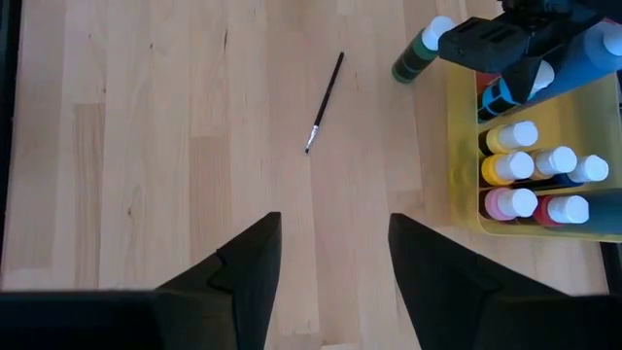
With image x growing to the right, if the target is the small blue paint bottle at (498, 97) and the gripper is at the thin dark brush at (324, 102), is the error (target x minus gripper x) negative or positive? positive
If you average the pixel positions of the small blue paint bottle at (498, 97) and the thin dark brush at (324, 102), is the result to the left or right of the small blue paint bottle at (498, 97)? left
